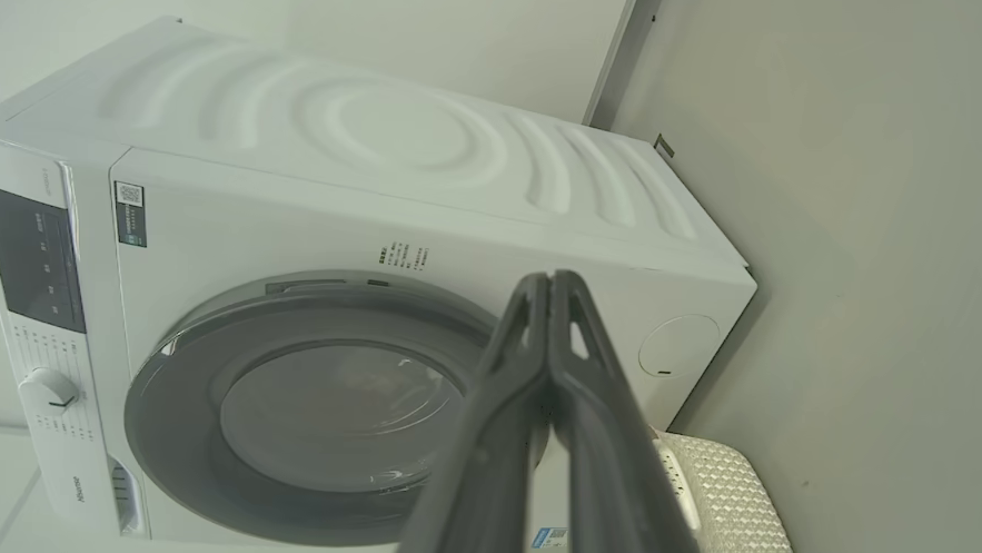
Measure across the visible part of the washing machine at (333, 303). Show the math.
Real span ≈ 62.5 cm
Edge pixels: (271, 542), (392, 78)
Span in pixels = sqrt((392 - 271)^2 + (542 - 78)^2) = 480 px
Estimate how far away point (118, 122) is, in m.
0.504
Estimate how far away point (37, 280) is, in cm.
49.9
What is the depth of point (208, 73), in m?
0.632
